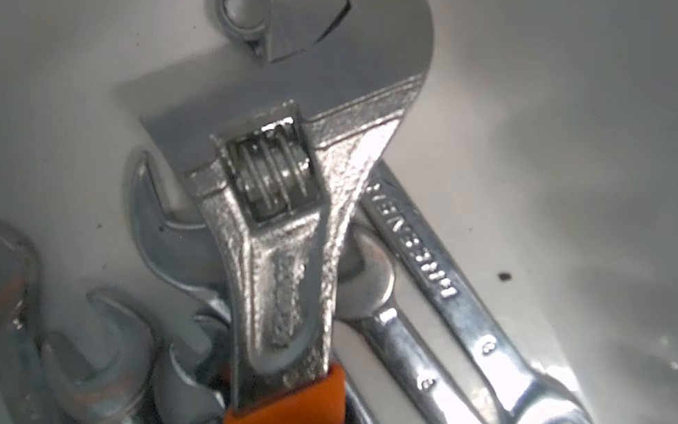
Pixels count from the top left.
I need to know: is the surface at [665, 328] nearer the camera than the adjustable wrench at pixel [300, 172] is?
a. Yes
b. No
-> b
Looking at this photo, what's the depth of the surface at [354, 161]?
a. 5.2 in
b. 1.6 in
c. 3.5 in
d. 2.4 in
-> c
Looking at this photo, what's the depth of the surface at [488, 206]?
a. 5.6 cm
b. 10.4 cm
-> b
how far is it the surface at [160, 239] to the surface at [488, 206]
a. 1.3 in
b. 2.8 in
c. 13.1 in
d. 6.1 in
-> b
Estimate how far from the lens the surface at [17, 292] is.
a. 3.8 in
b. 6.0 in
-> a
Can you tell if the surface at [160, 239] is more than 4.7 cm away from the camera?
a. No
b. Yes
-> b
